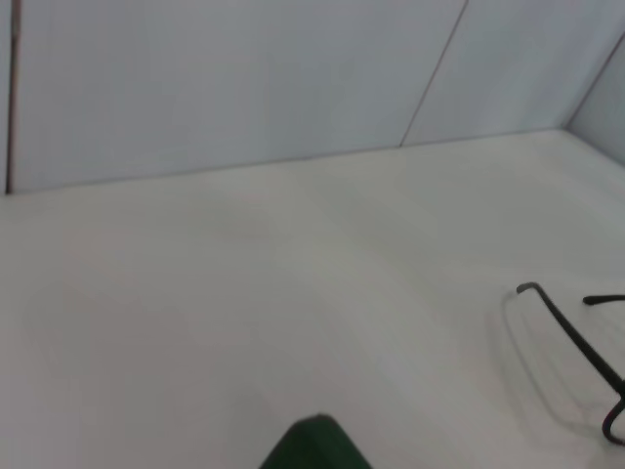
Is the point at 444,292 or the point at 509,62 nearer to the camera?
the point at 444,292

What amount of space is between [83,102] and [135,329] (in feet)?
0.49

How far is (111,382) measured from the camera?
1.002 ft

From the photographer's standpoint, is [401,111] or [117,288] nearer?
[117,288]

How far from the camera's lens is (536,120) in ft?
2.53

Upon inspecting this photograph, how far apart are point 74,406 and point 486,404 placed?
0.24 meters

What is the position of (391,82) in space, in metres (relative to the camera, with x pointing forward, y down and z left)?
(0.542, -0.141, -0.077)

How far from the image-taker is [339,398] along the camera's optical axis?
34.3 centimetres

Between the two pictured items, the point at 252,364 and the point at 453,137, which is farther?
the point at 453,137

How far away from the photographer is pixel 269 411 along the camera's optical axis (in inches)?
12.62

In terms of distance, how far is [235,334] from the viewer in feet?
1.17

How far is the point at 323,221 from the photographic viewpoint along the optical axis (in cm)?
48.6

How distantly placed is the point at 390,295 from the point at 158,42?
0.23 metres

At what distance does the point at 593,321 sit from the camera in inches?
19.21

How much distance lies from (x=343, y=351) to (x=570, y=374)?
173mm

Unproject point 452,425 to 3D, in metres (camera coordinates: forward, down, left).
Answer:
(0.353, 0.111, -0.086)

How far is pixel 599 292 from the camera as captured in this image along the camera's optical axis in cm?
52.8
